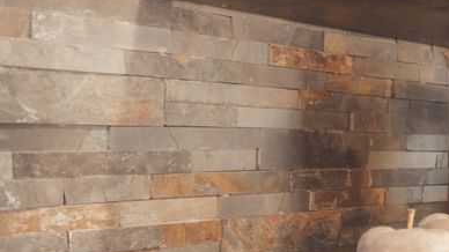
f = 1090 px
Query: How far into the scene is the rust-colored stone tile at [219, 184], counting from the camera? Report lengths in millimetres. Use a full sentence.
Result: The camera sees the rust-colored stone tile at [219, 184] at a depth of 1198 mm.
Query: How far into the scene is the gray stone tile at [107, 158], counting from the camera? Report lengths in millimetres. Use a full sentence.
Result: The camera sees the gray stone tile at [107, 158] at a depth of 1104 mm.
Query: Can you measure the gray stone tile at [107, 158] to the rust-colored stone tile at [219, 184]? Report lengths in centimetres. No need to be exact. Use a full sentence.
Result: As the crow flies, the gray stone tile at [107, 158] to the rust-colored stone tile at [219, 184] is 15 cm.
